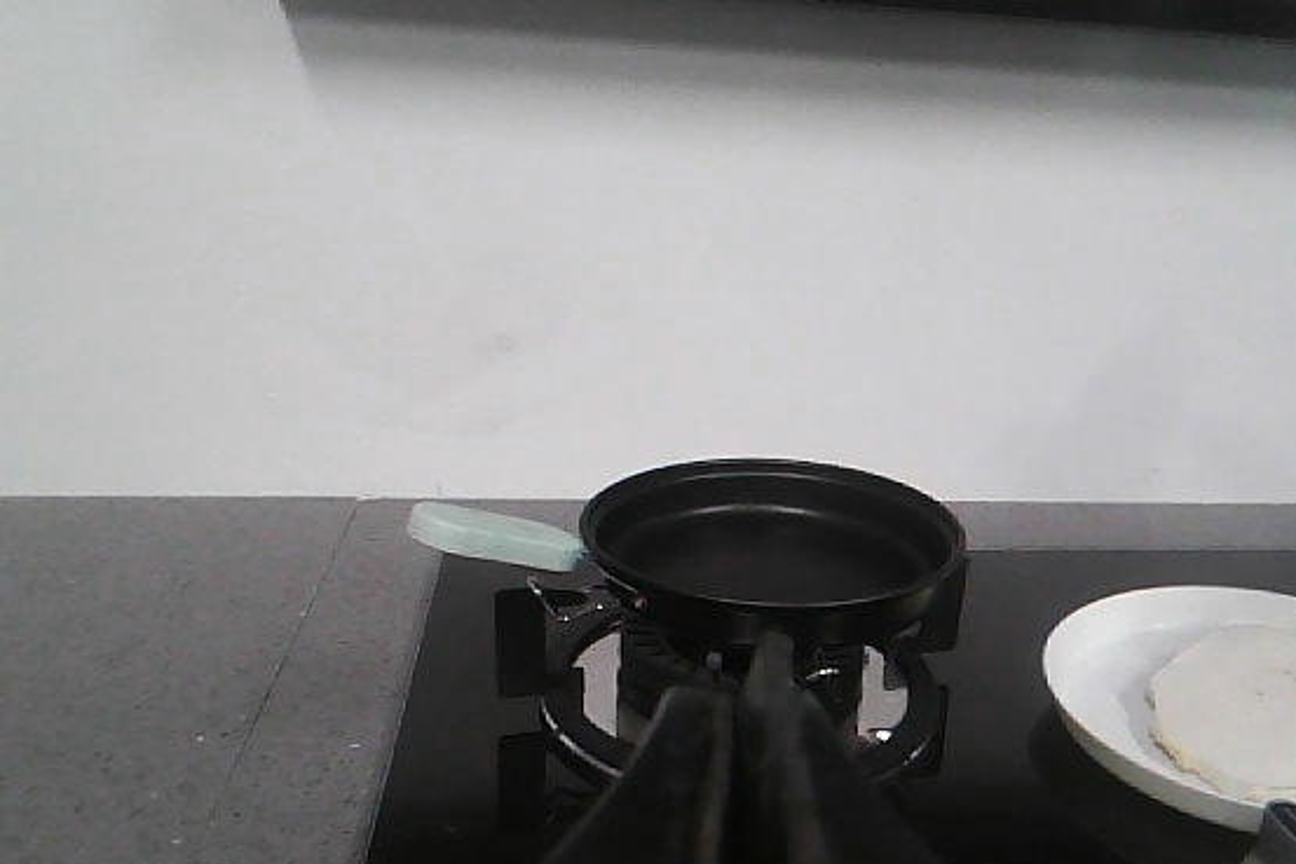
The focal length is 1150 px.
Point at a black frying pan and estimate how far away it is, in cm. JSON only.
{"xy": [727, 549], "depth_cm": 54.0}
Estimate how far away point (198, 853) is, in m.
0.408
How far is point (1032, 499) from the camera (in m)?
0.820
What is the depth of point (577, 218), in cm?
69.2
